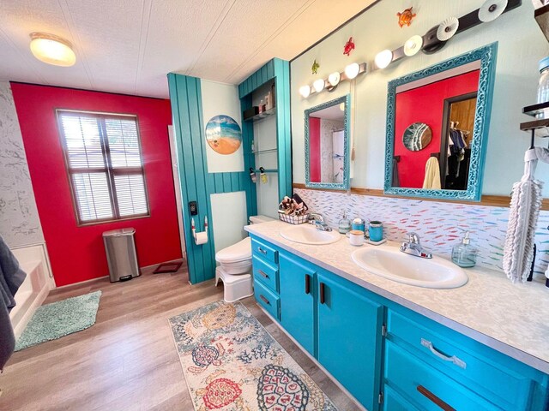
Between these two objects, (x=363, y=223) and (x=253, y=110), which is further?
(x=253, y=110)

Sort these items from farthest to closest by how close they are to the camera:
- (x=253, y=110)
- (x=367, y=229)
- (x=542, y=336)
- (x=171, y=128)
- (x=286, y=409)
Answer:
1. (x=171, y=128)
2. (x=253, y=110)
3. (x=367, y=229)
4. (x=286, y=409)
5. (x=542, y=336)

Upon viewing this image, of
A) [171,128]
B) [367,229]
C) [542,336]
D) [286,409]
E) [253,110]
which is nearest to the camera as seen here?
[542,336]

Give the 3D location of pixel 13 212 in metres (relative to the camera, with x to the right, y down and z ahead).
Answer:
(-2.95, 0.08, 2.49)

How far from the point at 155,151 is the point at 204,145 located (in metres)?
1.02

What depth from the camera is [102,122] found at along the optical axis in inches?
112

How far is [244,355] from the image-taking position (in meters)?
1.67

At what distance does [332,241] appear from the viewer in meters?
1.59

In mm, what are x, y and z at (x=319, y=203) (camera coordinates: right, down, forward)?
(424, -20, 2070)

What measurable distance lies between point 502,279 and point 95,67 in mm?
3456

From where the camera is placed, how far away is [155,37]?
1.71 metres

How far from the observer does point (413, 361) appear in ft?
3.01

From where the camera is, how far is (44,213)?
2.62 m

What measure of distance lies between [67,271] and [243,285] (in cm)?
234

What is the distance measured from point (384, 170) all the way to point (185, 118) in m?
2.15

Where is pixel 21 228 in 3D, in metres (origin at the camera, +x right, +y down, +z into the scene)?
(-2.91, 0.26, 2.53)

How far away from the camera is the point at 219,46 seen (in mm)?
1887

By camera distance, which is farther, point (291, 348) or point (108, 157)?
point (108, 157)

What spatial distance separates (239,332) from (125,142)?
2.83m

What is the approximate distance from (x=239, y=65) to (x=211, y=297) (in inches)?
98.9

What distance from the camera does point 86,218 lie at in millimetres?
2873

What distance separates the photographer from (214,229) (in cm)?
287

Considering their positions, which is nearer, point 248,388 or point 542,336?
point 542,336
